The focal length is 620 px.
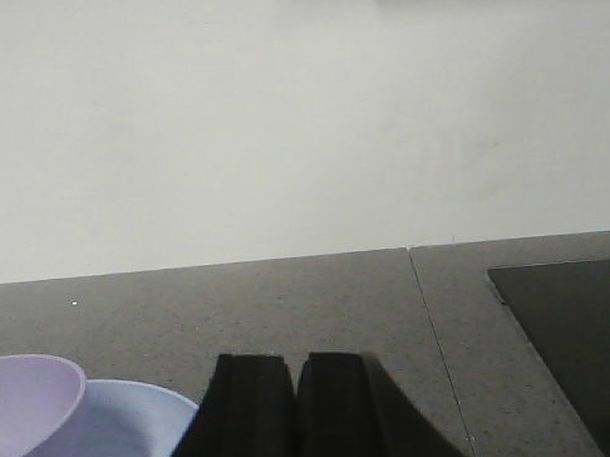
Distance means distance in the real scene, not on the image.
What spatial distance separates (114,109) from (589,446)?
1.756 feet

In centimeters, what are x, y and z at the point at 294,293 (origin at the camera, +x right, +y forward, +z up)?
(-1.0, 57.1, -6.0)

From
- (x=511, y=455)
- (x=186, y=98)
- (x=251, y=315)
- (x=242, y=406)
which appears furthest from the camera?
(x=186, y=98)

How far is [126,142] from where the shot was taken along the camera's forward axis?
663 mm

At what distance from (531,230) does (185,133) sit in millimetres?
377

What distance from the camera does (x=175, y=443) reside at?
1.081 feet

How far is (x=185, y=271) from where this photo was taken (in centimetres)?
67.6

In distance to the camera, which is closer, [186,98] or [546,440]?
[546,440]

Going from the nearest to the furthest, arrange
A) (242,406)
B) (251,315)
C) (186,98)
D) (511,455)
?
1. (242,406)
2. (511,455)
3. (251,315)
4. (186,98)

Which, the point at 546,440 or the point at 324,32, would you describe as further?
the point at 324,32

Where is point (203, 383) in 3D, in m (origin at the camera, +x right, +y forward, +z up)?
(-0.069, 0.425, -0.107)

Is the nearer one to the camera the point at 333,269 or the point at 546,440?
the point at 546,440

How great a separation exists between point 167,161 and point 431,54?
293 millimetres

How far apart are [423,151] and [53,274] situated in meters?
0.436

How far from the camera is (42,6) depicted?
0.632m

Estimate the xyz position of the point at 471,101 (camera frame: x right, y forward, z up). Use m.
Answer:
(0.166, 0.627, 0.128)

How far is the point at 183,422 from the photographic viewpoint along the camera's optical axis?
336mm

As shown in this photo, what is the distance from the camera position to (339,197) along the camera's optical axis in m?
0.662

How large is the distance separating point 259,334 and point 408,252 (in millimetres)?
222

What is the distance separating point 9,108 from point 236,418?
666mm

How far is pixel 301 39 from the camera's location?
0.623 meters

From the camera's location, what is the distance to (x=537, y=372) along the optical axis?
393 mm

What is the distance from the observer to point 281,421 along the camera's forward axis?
0.090 metres
